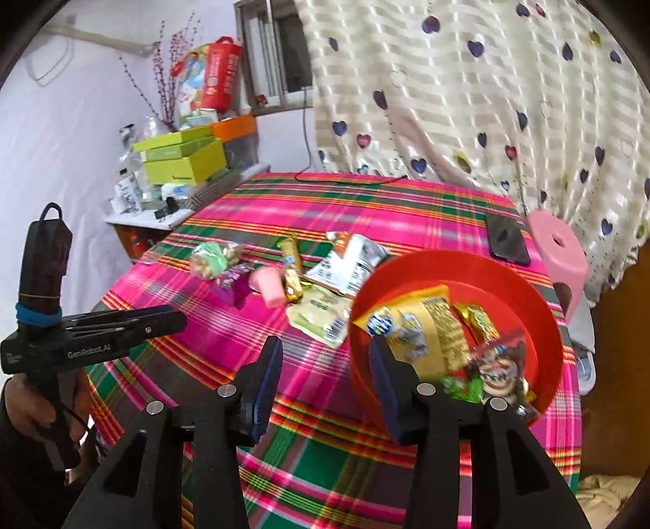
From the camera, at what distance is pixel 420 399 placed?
6.9 cm

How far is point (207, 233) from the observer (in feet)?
1.57

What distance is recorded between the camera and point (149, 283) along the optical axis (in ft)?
1.22

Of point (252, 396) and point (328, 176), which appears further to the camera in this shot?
point (328, 176)

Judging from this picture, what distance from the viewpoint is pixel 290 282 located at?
1.003 ft

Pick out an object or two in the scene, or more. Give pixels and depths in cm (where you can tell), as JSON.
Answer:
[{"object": "yellow chip bag", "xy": [427, 330], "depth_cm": 18.2}, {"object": "pink stool", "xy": [557, 248]}, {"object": "red bowl", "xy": [540, 313]}, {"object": "black phone", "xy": [508, 240], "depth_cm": 34.6}]

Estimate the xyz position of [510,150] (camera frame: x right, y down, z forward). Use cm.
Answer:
(54.1, -36.8, 50.8)

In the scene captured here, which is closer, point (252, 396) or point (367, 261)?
point (252, 396)

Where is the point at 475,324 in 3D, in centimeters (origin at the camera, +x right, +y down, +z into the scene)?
(15.1, 4.8, 21.5)

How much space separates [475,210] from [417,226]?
0.568 ft

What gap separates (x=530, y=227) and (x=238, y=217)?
71.9cm

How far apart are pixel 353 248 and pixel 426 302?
0.389 feet

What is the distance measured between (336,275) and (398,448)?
196 mm

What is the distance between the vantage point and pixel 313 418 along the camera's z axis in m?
0.20

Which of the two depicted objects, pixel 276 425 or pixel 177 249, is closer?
pixel 276 425

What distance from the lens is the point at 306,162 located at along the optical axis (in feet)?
2.73

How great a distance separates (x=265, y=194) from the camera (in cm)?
60.2

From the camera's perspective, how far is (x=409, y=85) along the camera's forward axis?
46.0 centimetres
